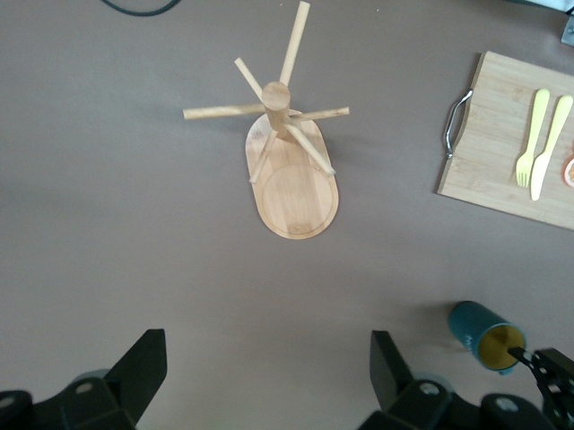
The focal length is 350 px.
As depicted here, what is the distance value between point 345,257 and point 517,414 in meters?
0.525

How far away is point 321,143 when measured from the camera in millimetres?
575

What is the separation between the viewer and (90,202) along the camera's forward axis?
1.931ft

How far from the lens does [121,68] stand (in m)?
0.559

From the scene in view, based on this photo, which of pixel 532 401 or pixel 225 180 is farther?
pixel 532 401

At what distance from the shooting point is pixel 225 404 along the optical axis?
2.137ft

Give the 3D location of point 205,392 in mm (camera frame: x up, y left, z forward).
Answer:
(-326, 157, 647)

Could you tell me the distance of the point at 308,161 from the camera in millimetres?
578

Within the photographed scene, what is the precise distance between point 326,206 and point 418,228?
169 mm

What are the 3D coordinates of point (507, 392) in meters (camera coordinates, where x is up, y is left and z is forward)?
(-0.336, -0.419, 0.664)

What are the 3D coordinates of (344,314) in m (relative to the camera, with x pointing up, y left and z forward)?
(-0.174, -0.100, 0.631)

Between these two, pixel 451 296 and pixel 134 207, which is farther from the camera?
pixel 451 296

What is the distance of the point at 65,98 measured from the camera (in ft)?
1.848

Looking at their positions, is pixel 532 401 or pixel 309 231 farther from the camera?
pixel 532 401

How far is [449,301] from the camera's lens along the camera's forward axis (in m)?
0.633

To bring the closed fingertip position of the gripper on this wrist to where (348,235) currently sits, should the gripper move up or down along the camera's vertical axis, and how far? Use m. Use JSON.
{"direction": "up", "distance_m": 0.034}

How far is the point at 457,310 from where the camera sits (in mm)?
620

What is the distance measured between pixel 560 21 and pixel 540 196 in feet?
0.939

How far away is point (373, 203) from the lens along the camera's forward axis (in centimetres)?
60.2

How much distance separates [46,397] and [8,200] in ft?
1.207

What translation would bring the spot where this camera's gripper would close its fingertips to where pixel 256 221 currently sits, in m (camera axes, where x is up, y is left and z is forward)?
(0.057, 0.046, 0.437)

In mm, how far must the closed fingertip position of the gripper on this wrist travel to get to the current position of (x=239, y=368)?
530

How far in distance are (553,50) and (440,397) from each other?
0.697 m

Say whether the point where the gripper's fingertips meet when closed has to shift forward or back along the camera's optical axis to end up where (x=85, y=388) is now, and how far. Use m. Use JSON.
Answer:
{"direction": "back", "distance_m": 0.061}

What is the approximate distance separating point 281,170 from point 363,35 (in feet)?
0.845
